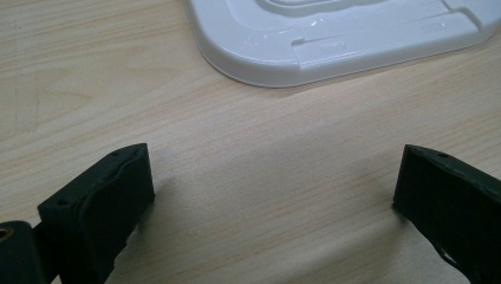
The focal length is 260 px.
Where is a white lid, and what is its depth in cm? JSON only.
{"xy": [275, 43], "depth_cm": 11.7}
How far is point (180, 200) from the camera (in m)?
0.099
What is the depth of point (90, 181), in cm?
6.6
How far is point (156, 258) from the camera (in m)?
0.090
